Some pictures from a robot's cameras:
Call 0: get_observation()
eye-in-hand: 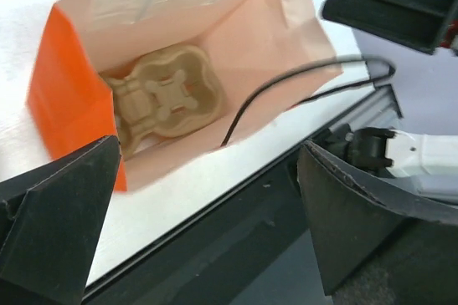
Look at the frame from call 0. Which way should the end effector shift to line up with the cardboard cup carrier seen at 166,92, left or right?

Left.

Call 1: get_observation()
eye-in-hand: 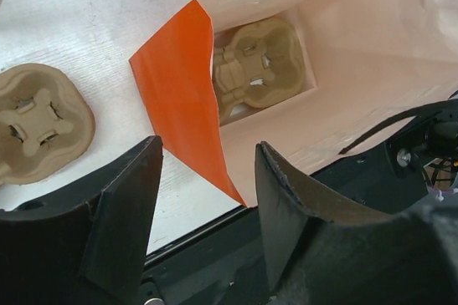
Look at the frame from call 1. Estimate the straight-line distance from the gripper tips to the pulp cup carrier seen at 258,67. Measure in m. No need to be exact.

0.28 m.

